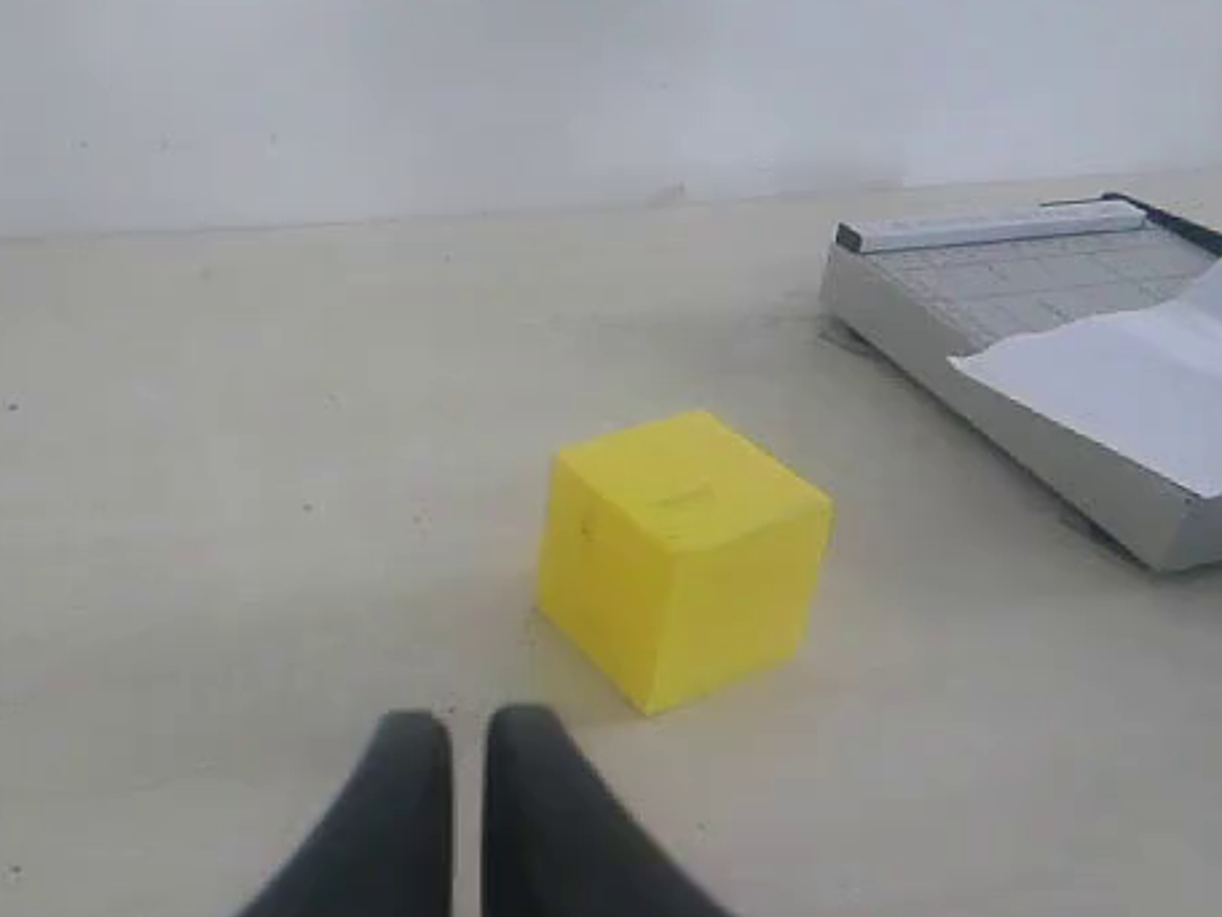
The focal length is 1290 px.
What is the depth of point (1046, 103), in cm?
77.1
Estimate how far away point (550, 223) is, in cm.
69.5
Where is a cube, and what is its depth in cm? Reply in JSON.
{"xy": [682, 559], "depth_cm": 35.6}
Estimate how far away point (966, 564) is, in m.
0.460
